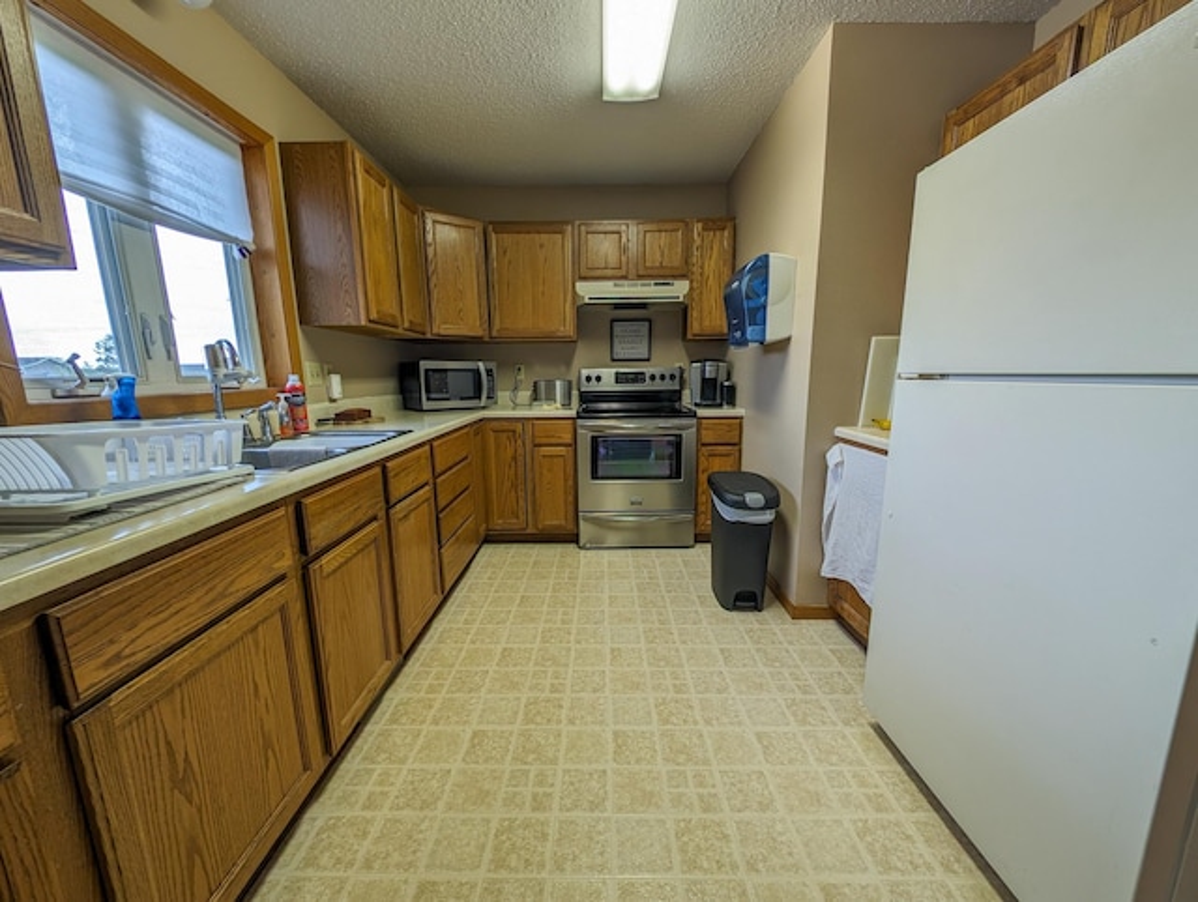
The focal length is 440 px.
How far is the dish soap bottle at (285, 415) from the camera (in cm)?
176.0
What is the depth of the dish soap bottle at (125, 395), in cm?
115.7
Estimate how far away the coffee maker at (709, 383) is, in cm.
314.1
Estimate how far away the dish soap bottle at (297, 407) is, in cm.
181.4
